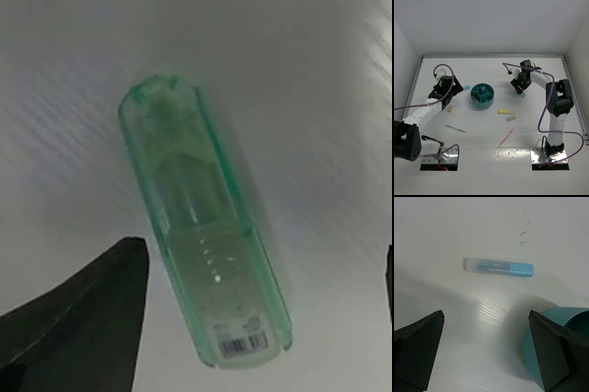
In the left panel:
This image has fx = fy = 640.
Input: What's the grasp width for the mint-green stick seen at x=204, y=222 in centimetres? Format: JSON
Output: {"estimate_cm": 2.4}
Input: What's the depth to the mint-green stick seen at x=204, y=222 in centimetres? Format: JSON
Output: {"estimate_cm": 15.9}
